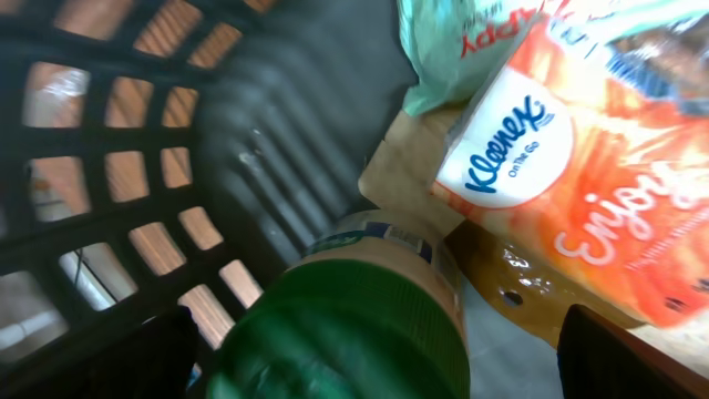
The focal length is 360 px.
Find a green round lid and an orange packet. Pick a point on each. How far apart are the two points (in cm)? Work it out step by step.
Green round lid: pixel (343, 336), depth ≈ 7.8 cm
Orange packet: pixel (574, 171), depth ≈ 8.6 cm
Gap across the image ≈ 6.6 cm
Depth gap = 8.6 - 7.8 = 0.8 cm
Straight-line distance = √(gap across the image² + depth gap²) = √(6.6² + 0.8²) = 6.6 cm
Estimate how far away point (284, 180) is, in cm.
16.7
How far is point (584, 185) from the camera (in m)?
0.086
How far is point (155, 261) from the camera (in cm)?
12.9
